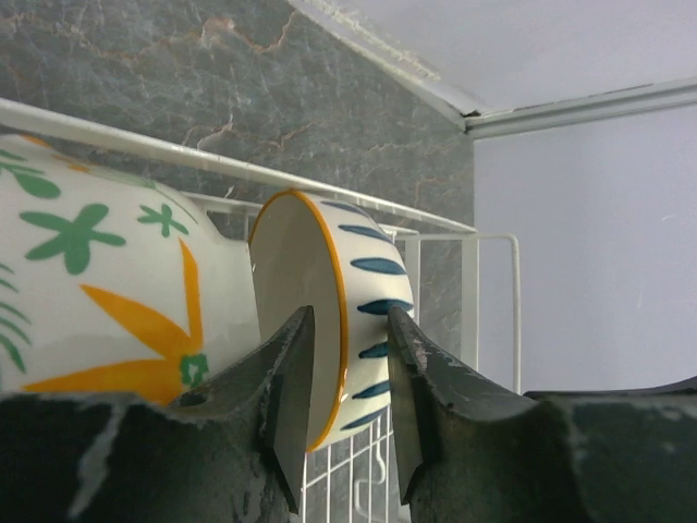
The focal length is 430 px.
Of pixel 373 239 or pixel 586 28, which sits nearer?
pixel 373 239

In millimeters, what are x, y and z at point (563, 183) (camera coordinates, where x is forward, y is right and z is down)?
(637, 314, -116)

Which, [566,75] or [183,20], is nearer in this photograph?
[183,20]

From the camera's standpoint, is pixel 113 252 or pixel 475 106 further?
pixel 475 106

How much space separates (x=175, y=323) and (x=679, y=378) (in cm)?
68.2

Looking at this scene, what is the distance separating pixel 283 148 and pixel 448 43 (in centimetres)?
22.9

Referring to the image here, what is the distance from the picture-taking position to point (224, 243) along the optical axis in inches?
4.55

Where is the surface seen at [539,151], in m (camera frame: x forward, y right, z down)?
(0.656, 0.286, -0.169)

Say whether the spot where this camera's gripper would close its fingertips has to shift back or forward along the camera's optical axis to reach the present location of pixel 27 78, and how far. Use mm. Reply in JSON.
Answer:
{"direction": "forward", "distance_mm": 31}

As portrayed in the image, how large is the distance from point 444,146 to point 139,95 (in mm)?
430

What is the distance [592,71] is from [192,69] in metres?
0.486

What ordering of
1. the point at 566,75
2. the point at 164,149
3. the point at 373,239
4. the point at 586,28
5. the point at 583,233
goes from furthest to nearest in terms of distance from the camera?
the point at 583,233
the point at 566,75
the point at 586,28
the point at 373,239
the point at 164,149

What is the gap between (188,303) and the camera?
0.305ft

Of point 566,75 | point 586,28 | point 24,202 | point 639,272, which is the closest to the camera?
point 24,202

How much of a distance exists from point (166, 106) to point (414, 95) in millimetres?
334

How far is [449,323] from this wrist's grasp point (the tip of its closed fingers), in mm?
458

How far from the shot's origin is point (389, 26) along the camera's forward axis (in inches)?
14.89

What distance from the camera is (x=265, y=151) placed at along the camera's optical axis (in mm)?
297

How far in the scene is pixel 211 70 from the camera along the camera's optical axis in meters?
0.260

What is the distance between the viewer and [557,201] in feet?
2.105

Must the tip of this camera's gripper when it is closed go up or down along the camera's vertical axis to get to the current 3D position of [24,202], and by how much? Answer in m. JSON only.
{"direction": "up", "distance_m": 0.031}

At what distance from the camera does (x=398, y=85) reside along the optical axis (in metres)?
0.463

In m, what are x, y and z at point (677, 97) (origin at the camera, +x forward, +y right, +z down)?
(0.551, 0.424, -0.214)

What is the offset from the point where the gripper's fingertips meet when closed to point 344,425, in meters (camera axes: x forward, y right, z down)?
(0.002, -0.001, 0.039)

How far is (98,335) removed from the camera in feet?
0.258

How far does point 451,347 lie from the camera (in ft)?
1.937

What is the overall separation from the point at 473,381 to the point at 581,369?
25.08 inches
